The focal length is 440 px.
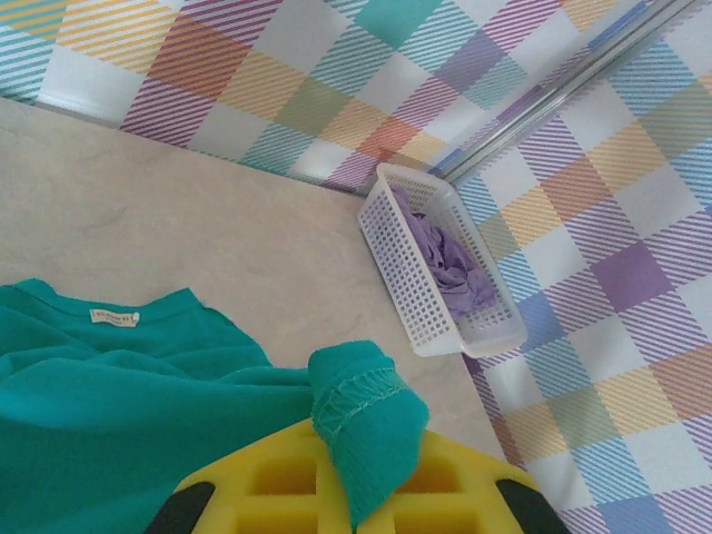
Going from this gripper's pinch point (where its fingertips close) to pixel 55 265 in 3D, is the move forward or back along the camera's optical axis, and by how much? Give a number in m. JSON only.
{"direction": "forward", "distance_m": 0.304}

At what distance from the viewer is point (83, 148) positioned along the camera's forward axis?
478 mm

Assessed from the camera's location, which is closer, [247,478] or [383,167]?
[247,478]

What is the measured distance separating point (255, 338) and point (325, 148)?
0.351 meters

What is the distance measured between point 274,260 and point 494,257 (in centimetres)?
46.7

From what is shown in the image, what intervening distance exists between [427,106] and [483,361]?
0.489 metres

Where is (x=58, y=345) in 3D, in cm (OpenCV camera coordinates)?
(-22.6, 6.0, 33.6)

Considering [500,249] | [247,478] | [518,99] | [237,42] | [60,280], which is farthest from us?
[500,249]

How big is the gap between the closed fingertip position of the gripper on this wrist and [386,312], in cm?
62.3

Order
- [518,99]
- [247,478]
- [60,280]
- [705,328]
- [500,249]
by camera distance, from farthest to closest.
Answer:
[500,249], [518,99], [705,328], [60,280], [247,478]

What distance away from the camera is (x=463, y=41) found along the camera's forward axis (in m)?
0.607

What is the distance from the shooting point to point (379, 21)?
0.530 m

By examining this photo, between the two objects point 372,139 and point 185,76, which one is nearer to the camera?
point 185,76

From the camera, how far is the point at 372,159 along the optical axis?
0.786m

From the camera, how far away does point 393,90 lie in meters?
0.647

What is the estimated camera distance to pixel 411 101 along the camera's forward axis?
2.247ft

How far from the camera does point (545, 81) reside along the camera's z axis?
2.477ft

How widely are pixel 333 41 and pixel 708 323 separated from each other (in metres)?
0.655

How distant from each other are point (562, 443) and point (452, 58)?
2.154ft

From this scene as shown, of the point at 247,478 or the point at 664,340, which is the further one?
the point at 664,340

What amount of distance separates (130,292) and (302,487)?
418 millimetres

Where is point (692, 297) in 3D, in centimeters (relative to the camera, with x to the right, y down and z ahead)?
(50.9, 4.3, 64.1)

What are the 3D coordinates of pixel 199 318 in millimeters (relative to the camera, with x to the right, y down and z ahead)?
(-155, 52, 450)

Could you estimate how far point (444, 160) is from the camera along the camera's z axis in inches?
34.61

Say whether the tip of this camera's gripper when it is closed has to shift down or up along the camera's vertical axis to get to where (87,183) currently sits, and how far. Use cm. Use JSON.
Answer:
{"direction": "up", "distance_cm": 12.6}

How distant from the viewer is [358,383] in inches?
2.83

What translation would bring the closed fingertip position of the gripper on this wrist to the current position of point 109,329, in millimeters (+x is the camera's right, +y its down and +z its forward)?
(-213, 19, 291)
